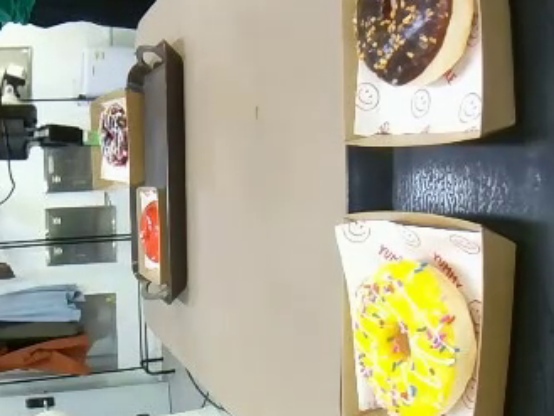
The image puts the spot at pixel 268,201 at a depth of 602 mm.
The image puts the spot at pixel 37,288 at a depth of 4189 mm.
The image puts the spot at pixel 143,51 at a depth of 952 mm.
The image puts the spot at pixel 495,315 at a depth of 288 mm.
The image puts the spot at pixel 357,192 at a depth of 406 mm.
